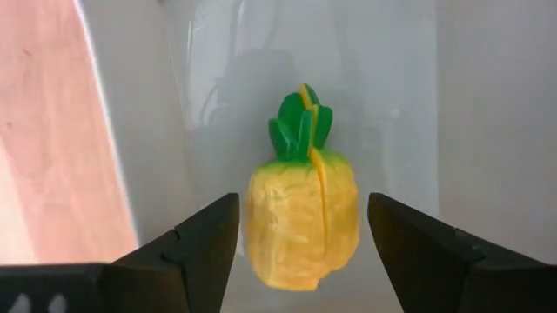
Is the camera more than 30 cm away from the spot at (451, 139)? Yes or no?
No

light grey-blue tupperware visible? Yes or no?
Yes

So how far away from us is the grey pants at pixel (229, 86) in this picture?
I'd need a view that shows the grey pants, and this one doesn't.

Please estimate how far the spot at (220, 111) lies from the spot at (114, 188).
They're about 6.5 cm apart.

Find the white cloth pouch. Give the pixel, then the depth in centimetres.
No white cloth pouch in view, so I can't say.

